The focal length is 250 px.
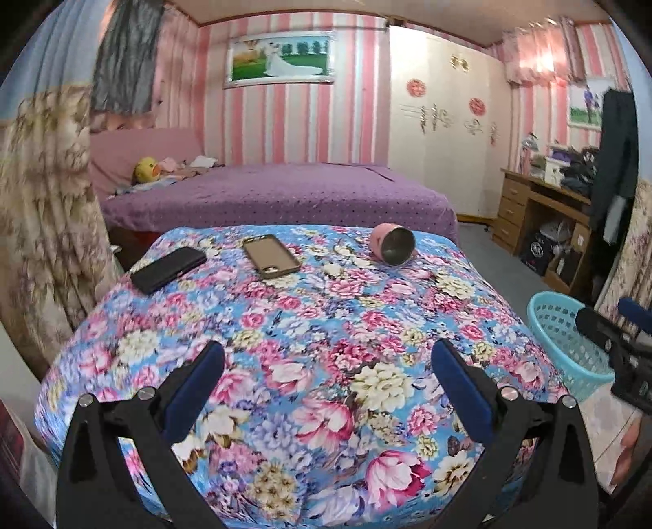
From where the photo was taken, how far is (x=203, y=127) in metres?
2.537

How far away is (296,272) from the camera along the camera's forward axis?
1.435 feet

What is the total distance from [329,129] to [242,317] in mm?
2910

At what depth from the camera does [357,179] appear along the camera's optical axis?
146.9 centimetres

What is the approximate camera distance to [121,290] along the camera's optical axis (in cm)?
34.0

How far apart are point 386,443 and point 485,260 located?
196.5 centimetres

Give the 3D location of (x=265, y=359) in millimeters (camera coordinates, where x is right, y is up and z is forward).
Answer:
(-67, -102, 261)

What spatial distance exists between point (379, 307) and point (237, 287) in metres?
0.223

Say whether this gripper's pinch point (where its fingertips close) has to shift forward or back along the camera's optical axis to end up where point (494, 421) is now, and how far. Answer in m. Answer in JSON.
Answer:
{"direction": "back", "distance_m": 0.077}

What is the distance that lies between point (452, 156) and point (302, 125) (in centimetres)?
175.3

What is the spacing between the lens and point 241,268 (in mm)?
435

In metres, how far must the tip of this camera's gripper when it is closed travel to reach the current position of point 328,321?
0.195

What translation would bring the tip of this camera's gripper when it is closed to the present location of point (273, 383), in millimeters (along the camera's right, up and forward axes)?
(-53, -82, 98)

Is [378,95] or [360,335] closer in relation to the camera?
[360,335]

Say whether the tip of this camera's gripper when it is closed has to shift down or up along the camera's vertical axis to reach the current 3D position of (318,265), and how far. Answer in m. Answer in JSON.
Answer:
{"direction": "up", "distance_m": 0.037}

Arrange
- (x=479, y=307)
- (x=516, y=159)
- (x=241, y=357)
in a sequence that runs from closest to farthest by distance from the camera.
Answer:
(x=241, y=357) < (x=479, y=307) < (x=516, y=159)

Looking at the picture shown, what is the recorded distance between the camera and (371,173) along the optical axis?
1.814m

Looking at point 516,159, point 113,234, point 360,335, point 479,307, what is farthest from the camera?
point 516,159

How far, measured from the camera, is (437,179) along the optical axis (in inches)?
93.41

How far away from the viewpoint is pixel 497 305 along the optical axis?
0.343 metres

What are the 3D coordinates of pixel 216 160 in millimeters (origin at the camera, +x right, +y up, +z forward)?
(-1333, 1292, 2634)

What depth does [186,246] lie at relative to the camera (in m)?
0.472

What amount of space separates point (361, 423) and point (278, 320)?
174 millimetres

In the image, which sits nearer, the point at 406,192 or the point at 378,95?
the point at 406,192

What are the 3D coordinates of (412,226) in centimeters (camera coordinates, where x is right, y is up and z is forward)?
(41.3, 19.8, 114.6)

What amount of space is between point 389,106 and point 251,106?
1618 mm
